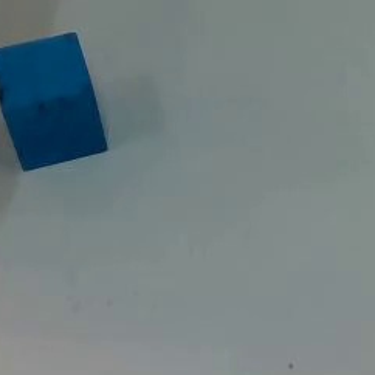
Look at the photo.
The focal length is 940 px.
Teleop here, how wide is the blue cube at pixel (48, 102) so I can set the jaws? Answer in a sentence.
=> It's about 0.049m across.
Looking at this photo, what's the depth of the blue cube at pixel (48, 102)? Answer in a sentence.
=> It's roughly 0.500m from the lens.
